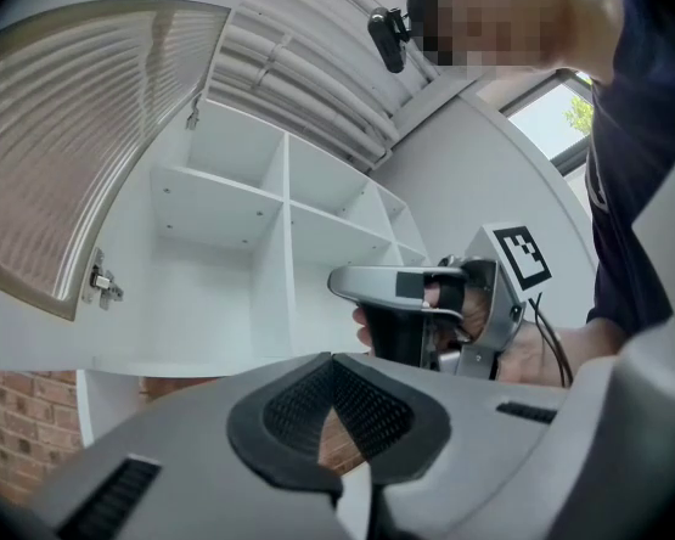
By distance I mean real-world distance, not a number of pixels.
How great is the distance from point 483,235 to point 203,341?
531mm

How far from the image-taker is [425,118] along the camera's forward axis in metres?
1.141

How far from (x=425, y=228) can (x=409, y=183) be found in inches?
15.94

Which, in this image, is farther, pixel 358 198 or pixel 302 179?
pixel 358 198

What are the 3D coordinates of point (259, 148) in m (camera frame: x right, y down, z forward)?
(-0.257, -0.402, 0.513)

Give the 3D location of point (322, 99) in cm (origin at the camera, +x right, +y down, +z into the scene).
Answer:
(-10.2, -126.0, 105.1)

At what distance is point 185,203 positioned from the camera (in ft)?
1.002

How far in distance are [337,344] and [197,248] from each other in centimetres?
52.2

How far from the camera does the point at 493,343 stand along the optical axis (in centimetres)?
9.3

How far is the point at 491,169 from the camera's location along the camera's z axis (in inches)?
32.95

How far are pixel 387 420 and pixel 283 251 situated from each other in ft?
1.002

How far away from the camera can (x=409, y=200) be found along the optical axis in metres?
1.268

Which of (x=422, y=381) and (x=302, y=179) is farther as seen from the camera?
(x=302, y=179)

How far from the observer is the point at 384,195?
818 millimetres

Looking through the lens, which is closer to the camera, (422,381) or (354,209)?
(422,381)

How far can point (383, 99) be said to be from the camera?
3.807ft

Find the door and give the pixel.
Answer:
(55, 152)

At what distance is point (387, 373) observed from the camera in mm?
79
